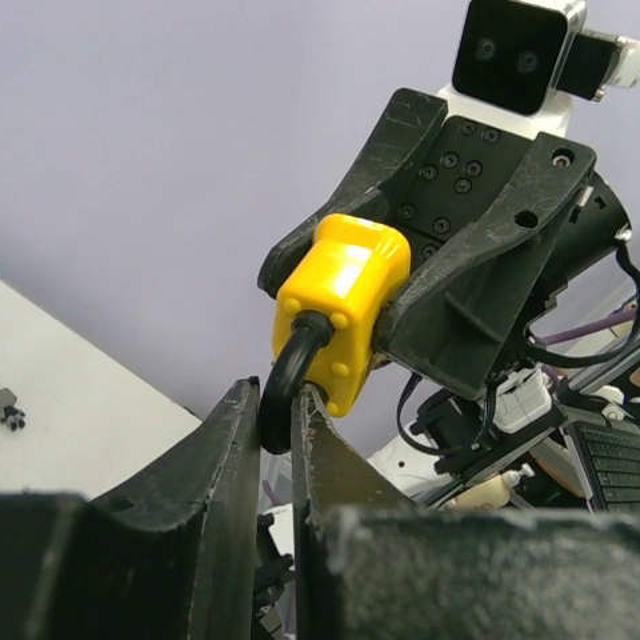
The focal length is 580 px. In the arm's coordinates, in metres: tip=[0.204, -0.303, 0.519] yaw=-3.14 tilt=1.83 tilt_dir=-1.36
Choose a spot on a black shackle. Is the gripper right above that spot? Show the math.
Black shackle: pixel (286, 380)
Going straight down, the gripper lands at: (278, 392)
Offset right in the image ≈ -0.005 m
Offset up in the image ≈ -0.009 m, after correcting for the viewing angle (in raw pixels, the point is above the landing spot)
Image right, in the arm's axes = (cos(yaw), sin(yaw)) = (cos(-3.14), sin(-3.14)) = (-1.000, -0.002)
Image up, in the arm's axes = (-sin(yaw), cos(yaw)) = (0.002, -1.000)
Move = offset right * image right + offset up * image up = -0.005 * (-1.000, -0.002) + (-0.009) * (0.002, -1.000) = (0.005, 0.009) m
Target = tip + move = (0.204, -0.303) + (0.005, 0.009) = (0.209, -0.294) m
Distance to move = sqrt(0.005^2 + 0.009^2) = 0.010 m
Lined up (within 0.02 m)? 0.010 < 0.02, so yes
